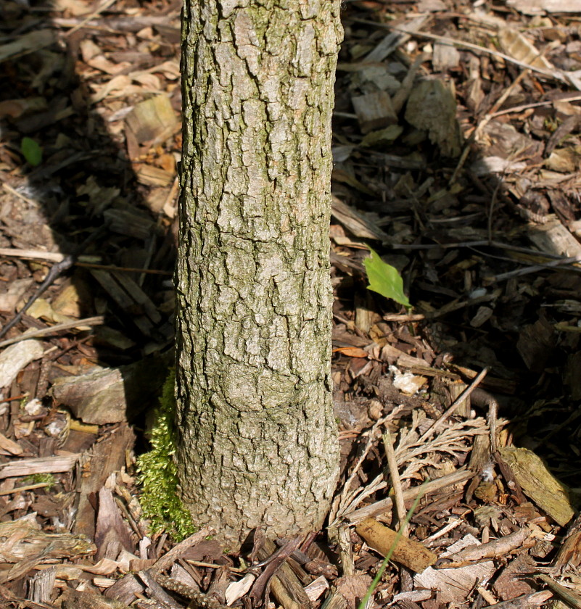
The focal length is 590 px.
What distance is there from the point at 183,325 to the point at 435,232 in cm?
198

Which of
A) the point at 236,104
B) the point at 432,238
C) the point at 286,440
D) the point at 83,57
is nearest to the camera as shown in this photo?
the point at 236,104

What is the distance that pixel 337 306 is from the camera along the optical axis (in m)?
3.25

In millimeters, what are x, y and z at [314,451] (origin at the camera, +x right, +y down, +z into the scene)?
(94, 576, 2309)

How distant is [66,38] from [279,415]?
4.07 meters

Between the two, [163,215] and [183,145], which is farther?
[163,215]

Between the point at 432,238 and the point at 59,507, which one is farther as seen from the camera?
the point at 432,238

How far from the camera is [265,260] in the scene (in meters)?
1.85

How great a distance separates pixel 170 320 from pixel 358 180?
157 cm

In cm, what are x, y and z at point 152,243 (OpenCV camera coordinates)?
(-82, -37, 352)

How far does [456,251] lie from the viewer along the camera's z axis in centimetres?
341

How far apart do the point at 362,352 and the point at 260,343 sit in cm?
116

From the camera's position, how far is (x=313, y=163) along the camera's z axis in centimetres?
175

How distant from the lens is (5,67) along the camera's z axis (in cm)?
458

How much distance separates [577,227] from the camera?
11.5 ft

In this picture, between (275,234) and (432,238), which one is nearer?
(275,234)

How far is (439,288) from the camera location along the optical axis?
3275 millimetres

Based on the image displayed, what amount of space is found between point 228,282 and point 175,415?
2.63 feet

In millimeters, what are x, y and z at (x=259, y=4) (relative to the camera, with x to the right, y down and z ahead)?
(-79, -763, 1498)

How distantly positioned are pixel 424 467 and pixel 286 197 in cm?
150

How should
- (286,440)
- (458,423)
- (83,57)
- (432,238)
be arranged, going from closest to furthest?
(286,440) < (458,423) < (432,238) < (83,57)

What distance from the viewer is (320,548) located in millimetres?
2461

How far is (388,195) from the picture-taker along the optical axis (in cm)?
376
